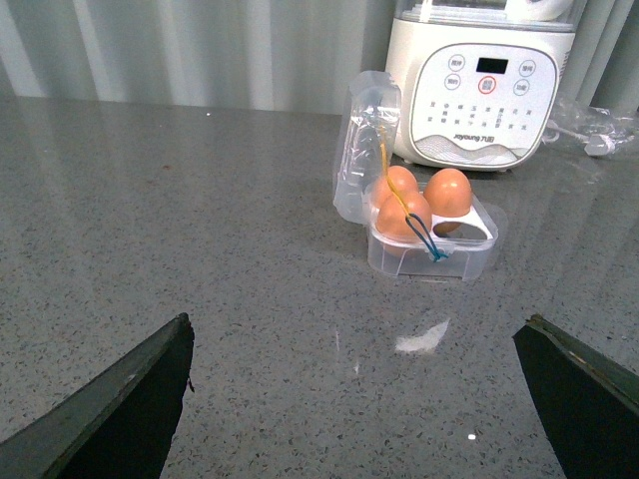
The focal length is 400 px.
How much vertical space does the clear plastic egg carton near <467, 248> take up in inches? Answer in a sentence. It stands 1.4 in high.
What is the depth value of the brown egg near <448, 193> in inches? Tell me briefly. 13.3 in from the camera.
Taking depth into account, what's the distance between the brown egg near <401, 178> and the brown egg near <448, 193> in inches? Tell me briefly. Just about 1.7 in.
